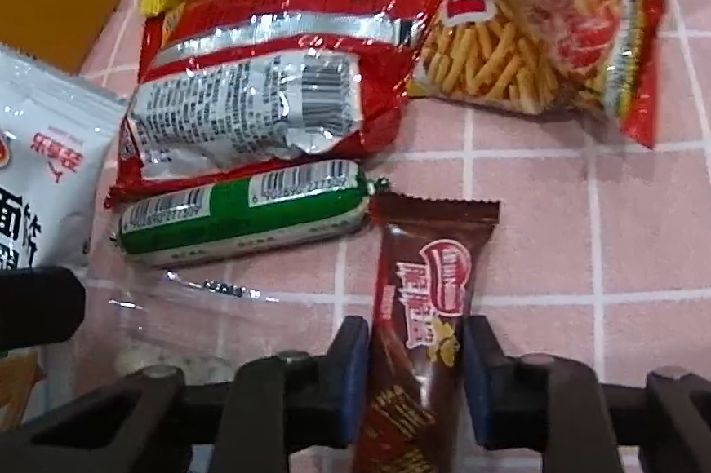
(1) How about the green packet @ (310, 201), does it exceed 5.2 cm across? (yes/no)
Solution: no
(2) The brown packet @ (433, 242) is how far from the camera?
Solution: 13.9 cm.
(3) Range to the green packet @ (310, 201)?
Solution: Approximately 17.1 cm.
